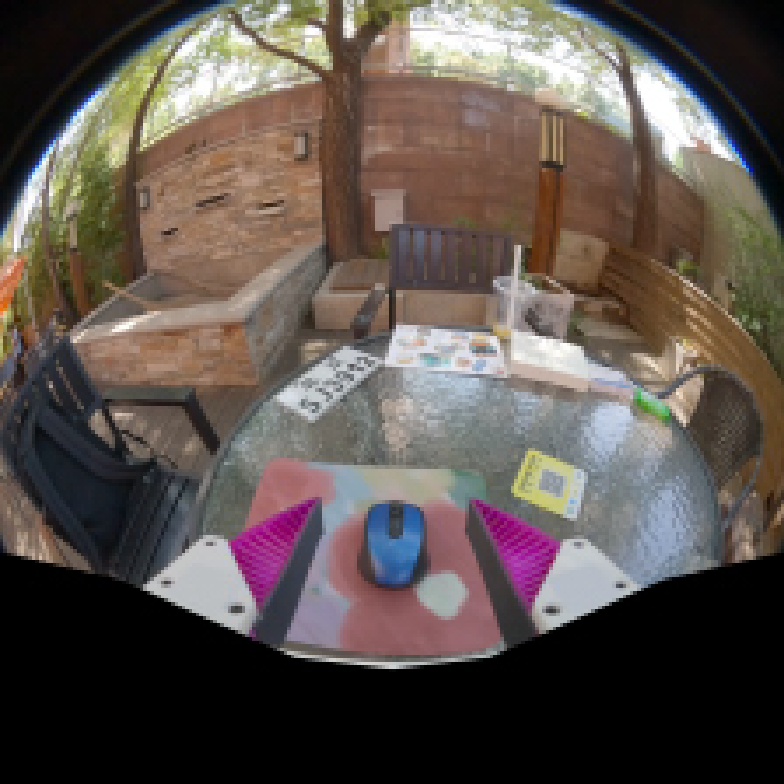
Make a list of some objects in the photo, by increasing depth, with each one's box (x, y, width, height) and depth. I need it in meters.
colorful mouse pad: [245, 458, 255, 196], 0.212 m
blue computer mouse: [357, 500, 70, 88], 0.233 m
yellow QR code card: [511, 452, 77, 70], 0.324 m
clear plastic cup: [490, 276, 46, 64], 0.529 m
sticker sheet: [385, 326, 123, 52], 0.546 m
black outdoor chair: [350, 224, 164, 116], 1.103 m
wooden lamp post: [528, 88, 39, 188], 1.850 m

